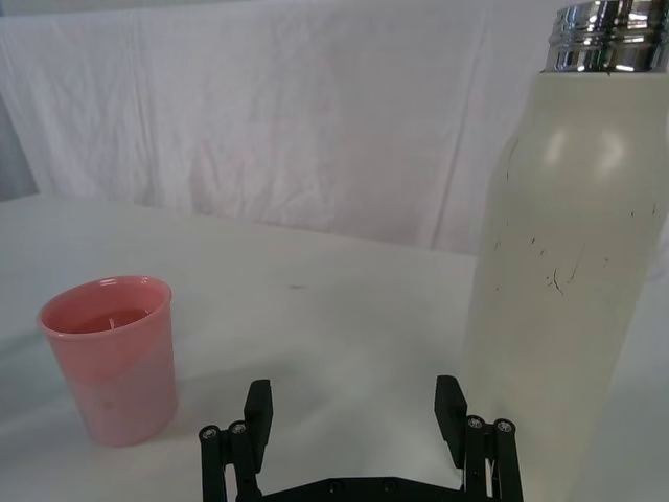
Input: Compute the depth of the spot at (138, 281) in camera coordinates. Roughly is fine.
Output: 10 inches
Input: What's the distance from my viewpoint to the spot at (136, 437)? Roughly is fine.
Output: 10 inches
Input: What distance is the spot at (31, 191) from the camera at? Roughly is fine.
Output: 36 inches
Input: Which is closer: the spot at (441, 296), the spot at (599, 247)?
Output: the spot at (599, 247)
